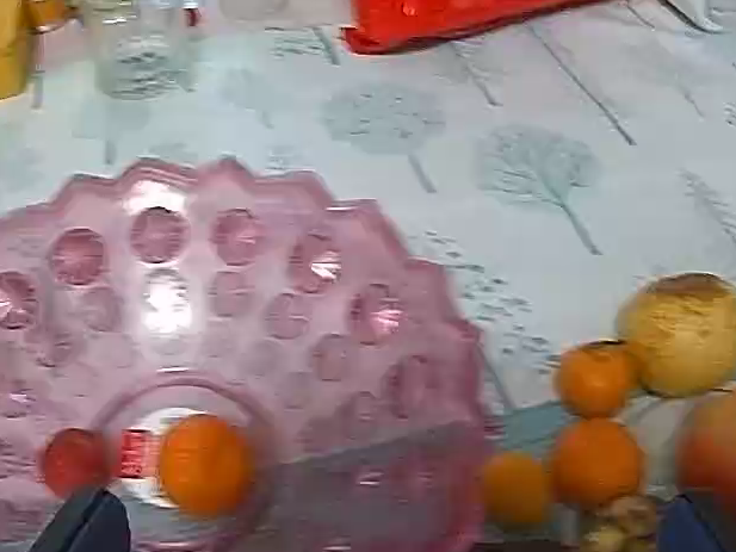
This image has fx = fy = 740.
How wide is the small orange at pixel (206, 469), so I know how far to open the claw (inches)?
1.6 inches
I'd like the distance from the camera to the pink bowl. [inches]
14.5 inches
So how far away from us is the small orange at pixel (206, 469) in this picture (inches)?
11.7 inches
